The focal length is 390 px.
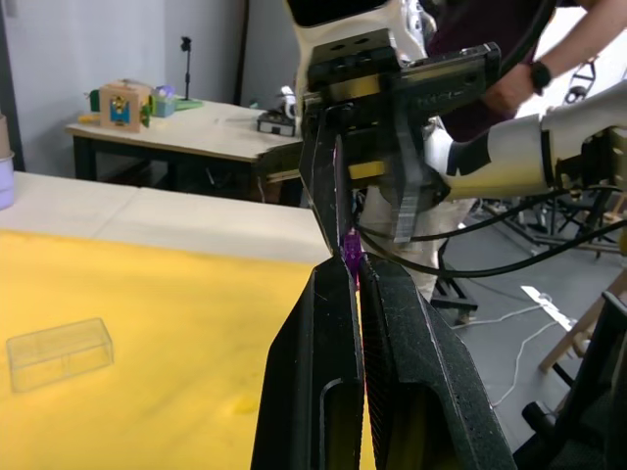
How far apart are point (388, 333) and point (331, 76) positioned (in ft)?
0.38

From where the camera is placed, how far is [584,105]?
0.888 ft

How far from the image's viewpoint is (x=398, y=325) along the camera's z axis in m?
0.07

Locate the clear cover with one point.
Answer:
(58, 351)

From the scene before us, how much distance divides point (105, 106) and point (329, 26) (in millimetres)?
1296

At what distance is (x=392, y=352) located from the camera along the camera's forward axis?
0.202ft

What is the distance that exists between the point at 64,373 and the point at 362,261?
0.959 ft

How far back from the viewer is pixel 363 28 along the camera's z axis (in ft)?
0.55

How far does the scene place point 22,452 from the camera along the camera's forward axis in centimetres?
23.5

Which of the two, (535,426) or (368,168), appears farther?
(535,426)

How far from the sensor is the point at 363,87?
149 millimetres

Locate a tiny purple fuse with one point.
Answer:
(351,258)

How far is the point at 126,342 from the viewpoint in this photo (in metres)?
0.32

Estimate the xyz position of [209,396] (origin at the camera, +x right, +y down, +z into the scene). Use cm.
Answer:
(-7.7, 12.3, 29.3)

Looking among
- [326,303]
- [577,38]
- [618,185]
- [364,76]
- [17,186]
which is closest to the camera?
[326,303]

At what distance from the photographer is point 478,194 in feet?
1.06

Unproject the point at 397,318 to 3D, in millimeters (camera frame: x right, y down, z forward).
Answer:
(15, 15, 67)

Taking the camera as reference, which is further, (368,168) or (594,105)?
(594,105)

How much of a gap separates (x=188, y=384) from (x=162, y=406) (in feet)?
0.09
